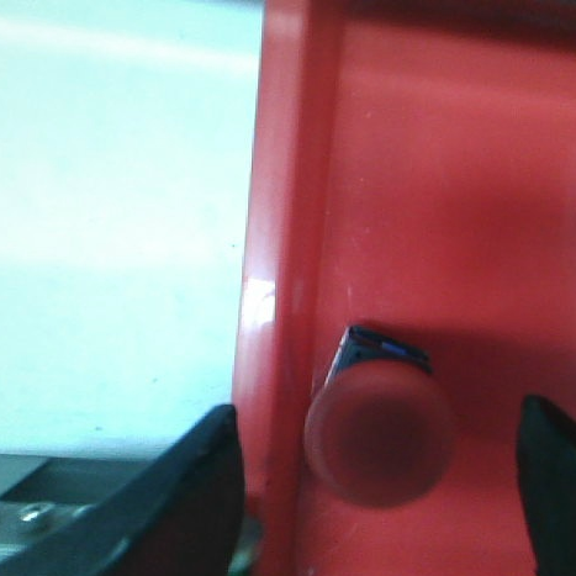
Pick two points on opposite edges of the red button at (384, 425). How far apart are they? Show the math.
True size: about 3.5 cm
Endpoints: (316, 397), (451, 454)
Apparent size = sqrt((451 - 316)^2 + (454 - 397)^2) = 147 px
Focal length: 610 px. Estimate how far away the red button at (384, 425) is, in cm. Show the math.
Distance = focal length * true size / apparent size = 610 * 3.5 / 147 = 14.5 cm
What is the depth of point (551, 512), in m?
0.097
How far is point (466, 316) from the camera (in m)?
0.222
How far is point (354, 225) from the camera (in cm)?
21.6
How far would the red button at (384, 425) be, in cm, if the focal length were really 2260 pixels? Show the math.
Distance = focal length * true size / apparent size = 2260 * 3.5 / 147 = 53.8 cm
